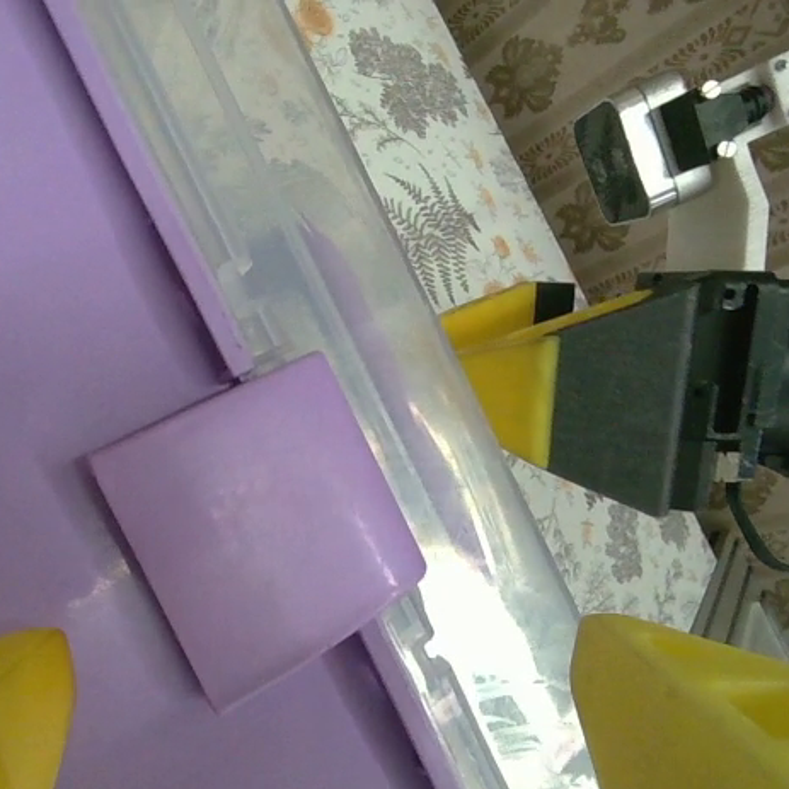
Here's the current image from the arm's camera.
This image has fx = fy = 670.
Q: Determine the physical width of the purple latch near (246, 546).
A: About 4.1cm
